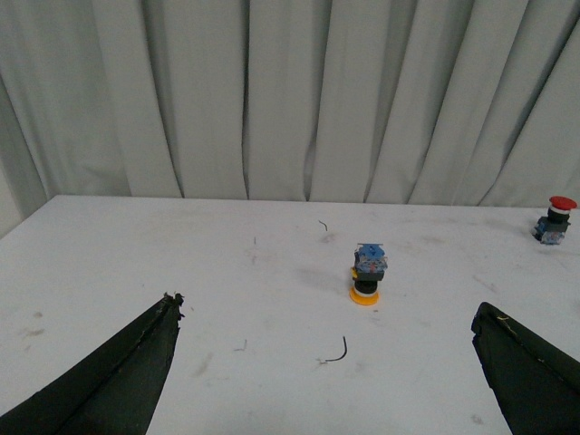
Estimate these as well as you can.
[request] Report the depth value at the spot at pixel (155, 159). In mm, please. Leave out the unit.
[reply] 631
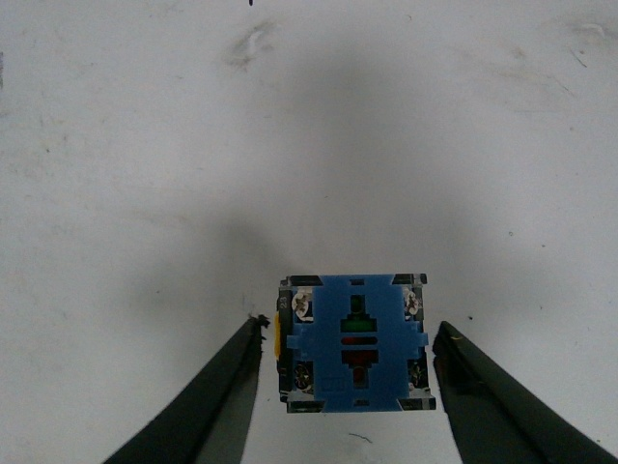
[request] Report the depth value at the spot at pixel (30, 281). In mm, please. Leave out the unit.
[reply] 159
